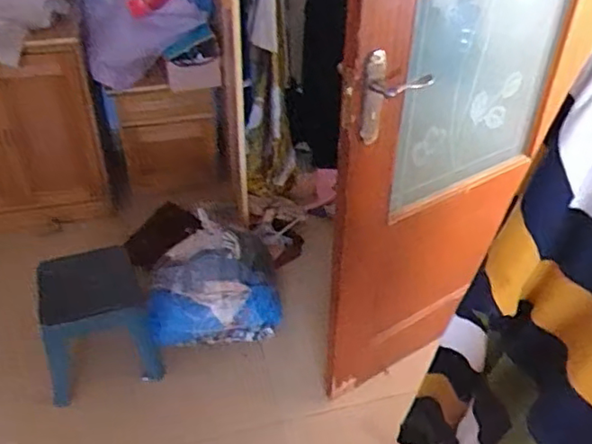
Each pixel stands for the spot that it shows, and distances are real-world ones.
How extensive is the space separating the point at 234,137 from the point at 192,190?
0.370 metres

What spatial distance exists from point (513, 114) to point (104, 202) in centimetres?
147.9

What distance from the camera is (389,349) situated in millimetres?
1791

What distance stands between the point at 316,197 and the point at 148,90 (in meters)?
0.813

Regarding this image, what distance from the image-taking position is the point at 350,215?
1.426m

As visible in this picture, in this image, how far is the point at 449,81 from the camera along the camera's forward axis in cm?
135.9

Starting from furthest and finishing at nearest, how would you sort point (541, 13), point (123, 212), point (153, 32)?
point (123, 212)
point (153, 32)
point (541, 13)

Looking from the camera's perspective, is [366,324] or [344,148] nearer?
[344,148]

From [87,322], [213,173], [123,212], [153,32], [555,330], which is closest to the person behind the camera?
[555,330]

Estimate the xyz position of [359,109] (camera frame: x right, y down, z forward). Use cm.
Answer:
(12.5, -22.3, 115.6)

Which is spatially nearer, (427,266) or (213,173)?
(427,266)

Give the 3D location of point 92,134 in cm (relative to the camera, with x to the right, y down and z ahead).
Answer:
(-74.8, -32.2, 214.5)

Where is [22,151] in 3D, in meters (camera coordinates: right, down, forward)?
(-0.968, -0.250, 2.072)

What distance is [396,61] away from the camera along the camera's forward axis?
117.3 cm

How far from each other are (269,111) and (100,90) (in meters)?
0.649

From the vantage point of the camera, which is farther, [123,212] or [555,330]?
[123,212]

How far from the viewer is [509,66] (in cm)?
142.8

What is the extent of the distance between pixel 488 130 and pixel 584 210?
46.10 inches

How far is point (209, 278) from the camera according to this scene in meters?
1.750

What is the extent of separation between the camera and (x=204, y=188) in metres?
2.507

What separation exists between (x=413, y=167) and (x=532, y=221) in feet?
3.180

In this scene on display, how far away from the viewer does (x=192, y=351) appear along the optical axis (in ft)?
5.873

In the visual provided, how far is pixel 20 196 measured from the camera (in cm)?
214.6
